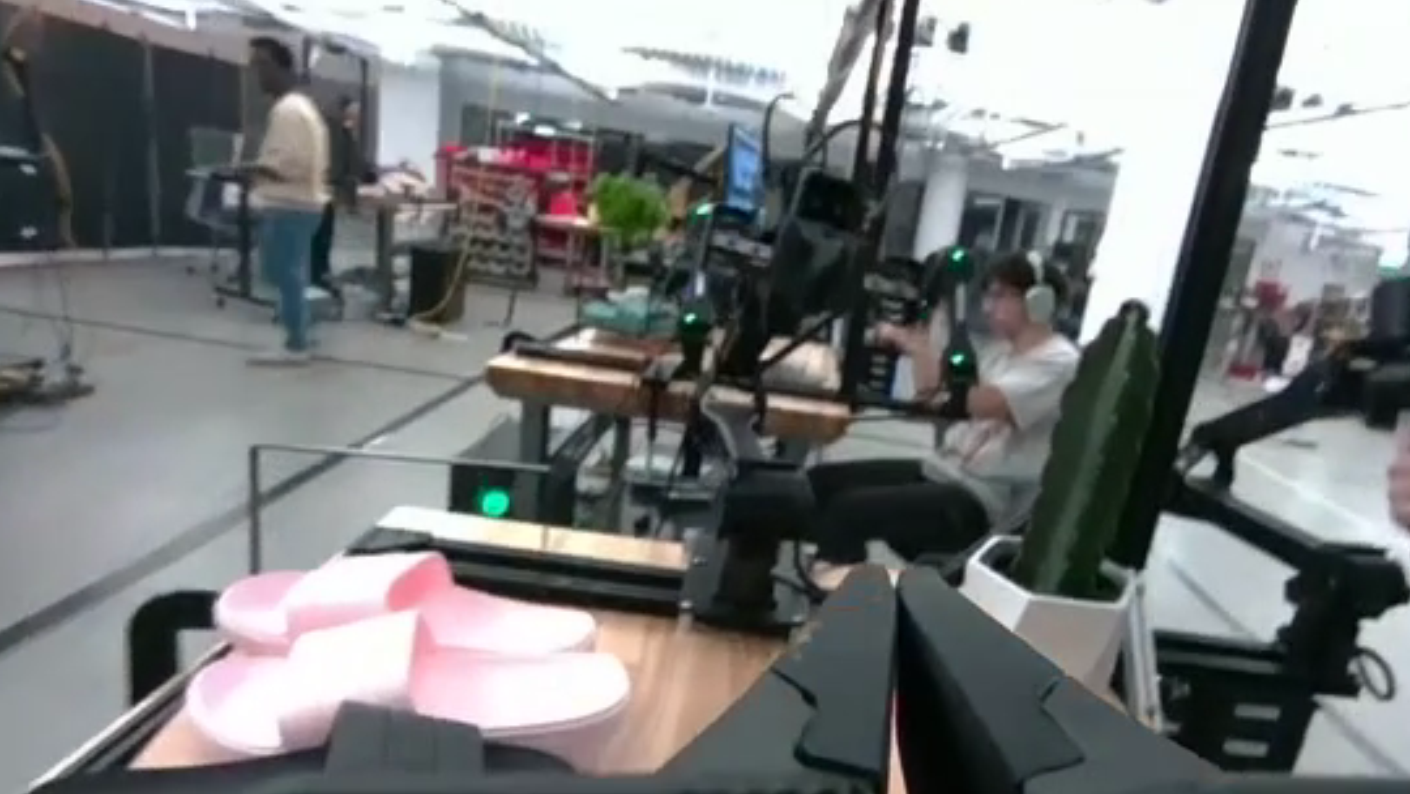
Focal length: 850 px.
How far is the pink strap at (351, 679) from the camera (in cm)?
46.2
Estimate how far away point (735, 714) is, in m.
0.065
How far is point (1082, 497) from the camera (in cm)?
67.4
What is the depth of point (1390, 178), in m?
4.171
